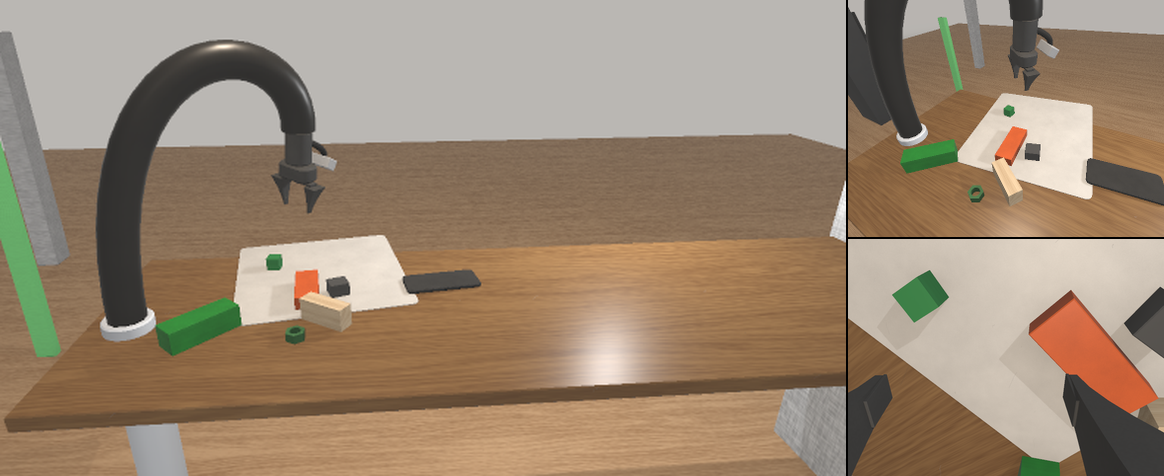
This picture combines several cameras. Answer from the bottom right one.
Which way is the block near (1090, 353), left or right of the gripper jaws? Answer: Right, as far as I can tell.
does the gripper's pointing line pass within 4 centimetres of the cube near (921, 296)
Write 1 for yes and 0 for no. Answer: 0
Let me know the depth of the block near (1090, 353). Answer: Its depth is about 22.7 centimetres.
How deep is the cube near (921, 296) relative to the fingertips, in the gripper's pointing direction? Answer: Roughly 13.5 centimetres ahead of the tips.
